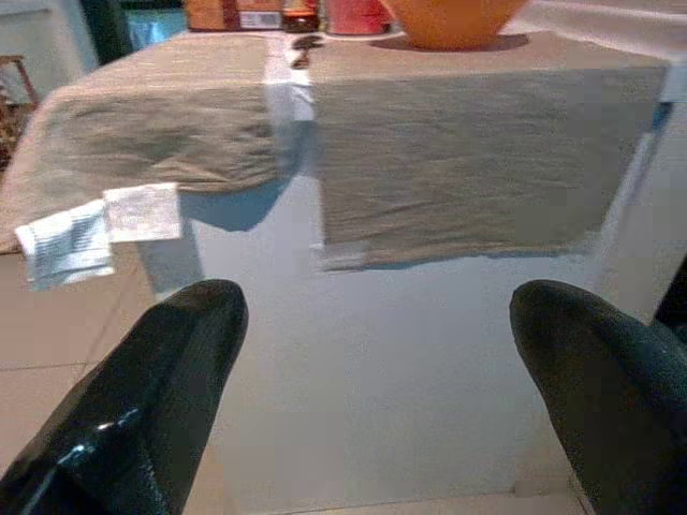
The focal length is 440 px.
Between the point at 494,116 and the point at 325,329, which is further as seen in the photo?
the point at 325,329

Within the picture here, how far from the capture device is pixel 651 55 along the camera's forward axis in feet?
1.361

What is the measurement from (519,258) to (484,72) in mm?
224

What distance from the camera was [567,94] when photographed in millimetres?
393

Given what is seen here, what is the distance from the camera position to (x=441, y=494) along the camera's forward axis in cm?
83.7

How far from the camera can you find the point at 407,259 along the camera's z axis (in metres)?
0.497

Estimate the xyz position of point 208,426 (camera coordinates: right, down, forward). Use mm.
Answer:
(-27, 32, 83)

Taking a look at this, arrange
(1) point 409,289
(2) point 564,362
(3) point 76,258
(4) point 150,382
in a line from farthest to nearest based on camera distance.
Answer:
1. (1) point 409,289
2. (3) point 76,258
3. (2) point 564,362
4. (4) point 150,382

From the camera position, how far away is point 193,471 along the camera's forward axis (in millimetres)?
77

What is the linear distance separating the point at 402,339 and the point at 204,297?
0.506 meters

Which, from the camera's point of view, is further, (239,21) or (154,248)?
(239,21)

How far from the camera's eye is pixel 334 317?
0.542m

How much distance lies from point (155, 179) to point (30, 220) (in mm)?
102

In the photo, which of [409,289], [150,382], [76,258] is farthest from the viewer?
[409,289]

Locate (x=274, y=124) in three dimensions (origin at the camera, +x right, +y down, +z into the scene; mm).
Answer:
(-67, -117, 381)

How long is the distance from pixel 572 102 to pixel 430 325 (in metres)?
0.299

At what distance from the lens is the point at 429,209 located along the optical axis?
455 mm

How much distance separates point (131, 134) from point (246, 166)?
0.098 m

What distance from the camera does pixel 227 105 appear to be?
14.44 inches

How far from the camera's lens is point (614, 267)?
20.88 inches

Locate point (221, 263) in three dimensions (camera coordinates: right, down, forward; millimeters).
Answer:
(-141, 4, 479)

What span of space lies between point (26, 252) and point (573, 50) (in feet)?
1.782
